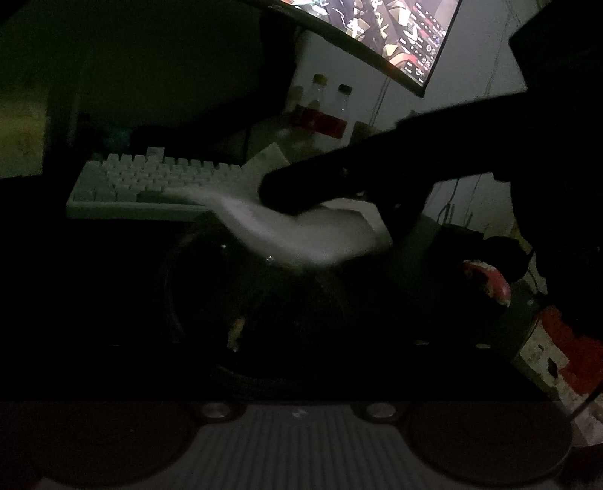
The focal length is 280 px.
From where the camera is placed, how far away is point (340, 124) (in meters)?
0.57

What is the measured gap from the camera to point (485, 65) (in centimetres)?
75.3

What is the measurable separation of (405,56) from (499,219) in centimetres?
120.9

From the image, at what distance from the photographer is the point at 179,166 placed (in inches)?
13.03

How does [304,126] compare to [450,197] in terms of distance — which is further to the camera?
[450,197]

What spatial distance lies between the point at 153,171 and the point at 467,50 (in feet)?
3.60

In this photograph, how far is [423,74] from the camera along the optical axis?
368 mm

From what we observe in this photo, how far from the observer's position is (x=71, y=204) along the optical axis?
0.670 feet

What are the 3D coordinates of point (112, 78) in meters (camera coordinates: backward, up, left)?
(-0.347, 0.327, 0.332)

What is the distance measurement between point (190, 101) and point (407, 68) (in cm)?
39.5

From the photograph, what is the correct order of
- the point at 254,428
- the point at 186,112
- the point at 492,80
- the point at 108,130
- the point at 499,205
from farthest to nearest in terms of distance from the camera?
1. the point at 499,205
2. the point at 492,80
3. the point at 186,112
4. the point at 108,130
5. the point at 254,428

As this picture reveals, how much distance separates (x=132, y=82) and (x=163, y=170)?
0.26m

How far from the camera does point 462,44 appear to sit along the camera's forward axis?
2.135ft

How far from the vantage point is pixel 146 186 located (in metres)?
0.27

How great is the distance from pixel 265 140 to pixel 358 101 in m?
0.27

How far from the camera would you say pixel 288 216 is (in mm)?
119

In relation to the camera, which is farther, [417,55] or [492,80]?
[492,80]

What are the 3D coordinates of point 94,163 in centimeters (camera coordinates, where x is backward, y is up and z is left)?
(-26.6, 11.9, 24.9)

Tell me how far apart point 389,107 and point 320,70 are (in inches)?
9.82

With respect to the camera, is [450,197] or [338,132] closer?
[338,132]

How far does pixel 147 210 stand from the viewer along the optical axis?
251 mm

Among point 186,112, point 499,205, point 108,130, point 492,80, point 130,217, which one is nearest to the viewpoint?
point 130,217

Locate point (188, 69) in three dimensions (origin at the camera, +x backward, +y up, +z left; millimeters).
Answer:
(-413, 357, 205)
